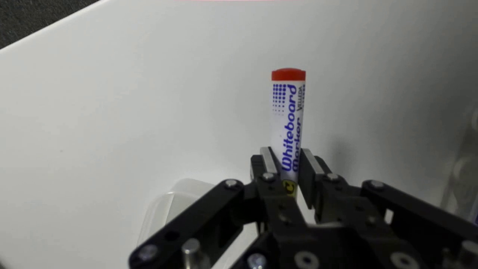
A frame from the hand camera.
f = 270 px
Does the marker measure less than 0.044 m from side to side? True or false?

True

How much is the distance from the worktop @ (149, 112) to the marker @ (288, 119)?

~0.162 m

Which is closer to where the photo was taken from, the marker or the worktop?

The marker

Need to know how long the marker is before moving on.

~0.065 m

